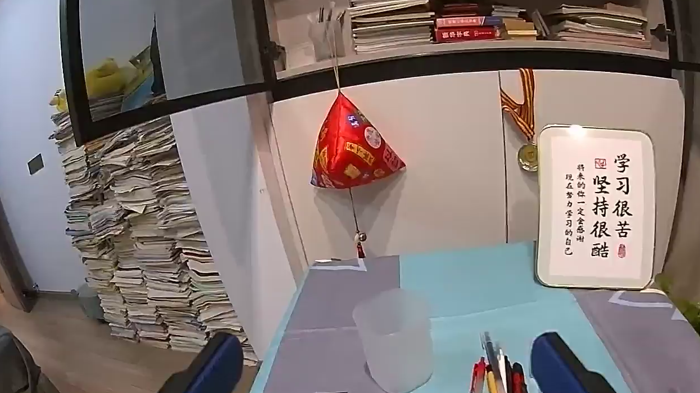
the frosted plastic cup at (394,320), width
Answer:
Around 6.9 cm
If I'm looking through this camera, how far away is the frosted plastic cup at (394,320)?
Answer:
Around 36.9 cm
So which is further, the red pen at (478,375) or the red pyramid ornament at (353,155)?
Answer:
The red pyramid ornament
